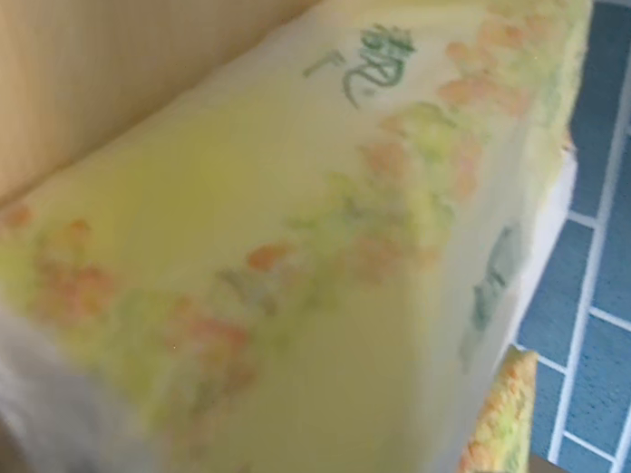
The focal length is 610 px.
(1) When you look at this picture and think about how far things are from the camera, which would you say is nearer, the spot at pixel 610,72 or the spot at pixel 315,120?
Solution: the spot at pixel 315,120
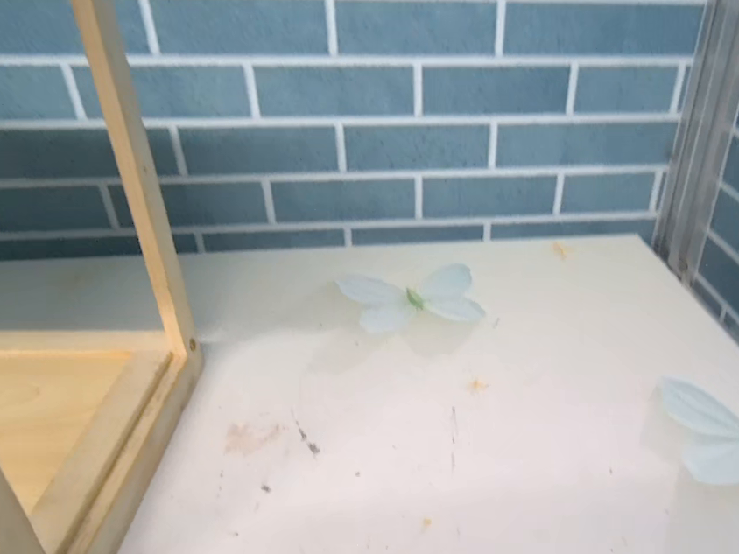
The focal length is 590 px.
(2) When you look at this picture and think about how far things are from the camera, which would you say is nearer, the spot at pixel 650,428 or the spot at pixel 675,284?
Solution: the spot at pixel 650,428
